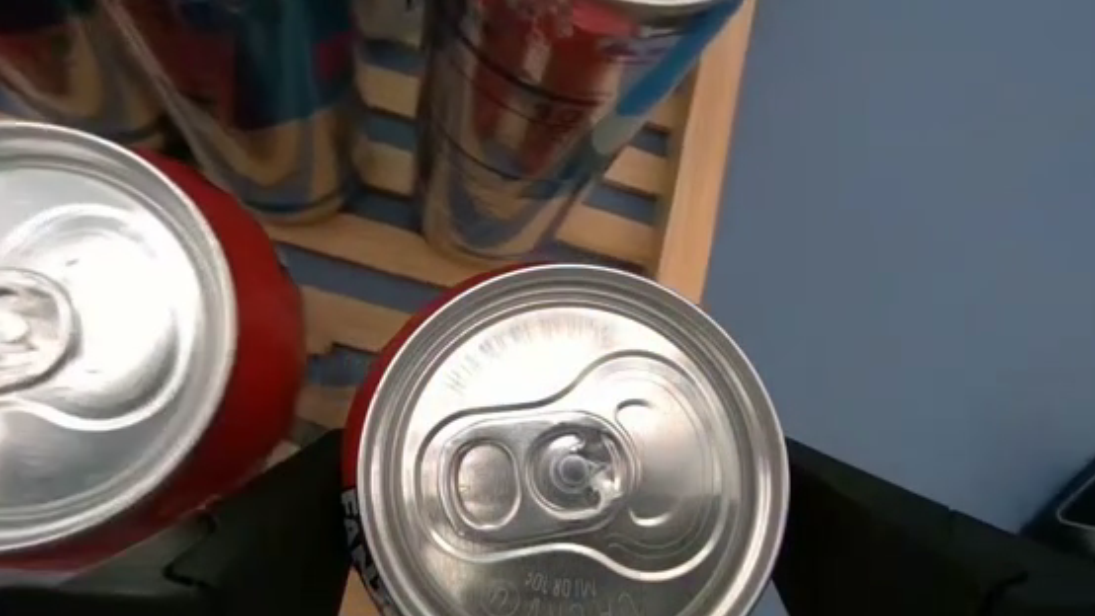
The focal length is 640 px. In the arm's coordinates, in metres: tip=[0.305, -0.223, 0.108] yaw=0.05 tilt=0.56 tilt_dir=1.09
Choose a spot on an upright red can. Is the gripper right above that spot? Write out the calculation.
Upright red can: at (570, 484)
Where the gripper would land: (554, 461)
Error right in the image ≈ -0.007 m, after correcting for the viewing angle (in raw pixels, the point is right of the landing spot)
Error up in the image ≈ -0.002 m
Image right, in the arm's axes = (cos(yaw), sin(yaw)) = (cos(0.05), sin(0.05)) = (0.999, 0.050)
Image up, in the arm's axes = (-sin(yaw), cos(yaw)) = (-0.050, 0.999)
Move = error right × image right + error up × image up = -0.007 × (0.999, 0.050) + (-0.002) × (-0.050, 0.999) = (-0.007, -0.002) m
Goal = tip + move = (0.305, -0.223) + (-0.007, -0.002) = (0.298, -0.225) m
Distance to move = √((-0.007)² + (-0.002)²) = 0.007 m
Lined up (within 0.02 m)? 0.007 < 0.02, so yes
